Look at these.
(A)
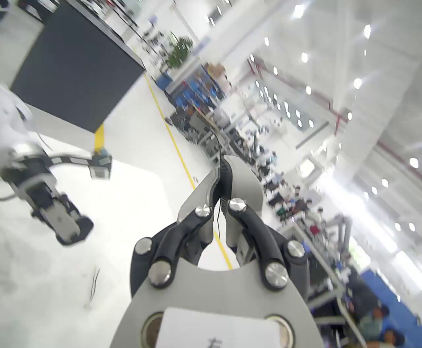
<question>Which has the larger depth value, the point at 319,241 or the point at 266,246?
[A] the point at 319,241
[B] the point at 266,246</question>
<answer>[A]</answer>
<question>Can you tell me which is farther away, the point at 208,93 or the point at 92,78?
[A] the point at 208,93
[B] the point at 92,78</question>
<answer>[A]</answer>
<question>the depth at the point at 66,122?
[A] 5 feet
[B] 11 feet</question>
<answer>[A]</answer>
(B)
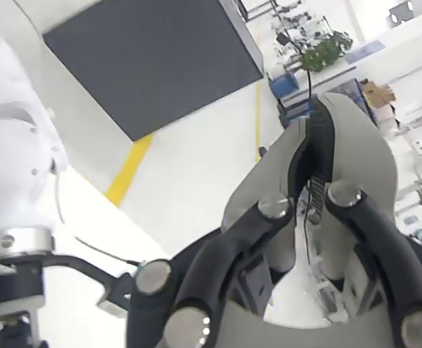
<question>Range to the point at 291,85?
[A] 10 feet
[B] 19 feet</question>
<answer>[B]</answer>
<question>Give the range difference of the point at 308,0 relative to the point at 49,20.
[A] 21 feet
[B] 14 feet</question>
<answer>[B]</answer>
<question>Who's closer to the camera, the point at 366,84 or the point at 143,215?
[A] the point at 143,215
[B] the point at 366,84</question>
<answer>[A]</answer>
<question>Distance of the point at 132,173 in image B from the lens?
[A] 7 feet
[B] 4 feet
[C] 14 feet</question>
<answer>[A]</answer>
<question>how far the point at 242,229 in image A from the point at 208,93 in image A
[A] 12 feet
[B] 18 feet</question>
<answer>[B]</answer>
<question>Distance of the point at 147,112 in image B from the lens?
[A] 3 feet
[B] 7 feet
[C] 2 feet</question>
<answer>[B]</answer>
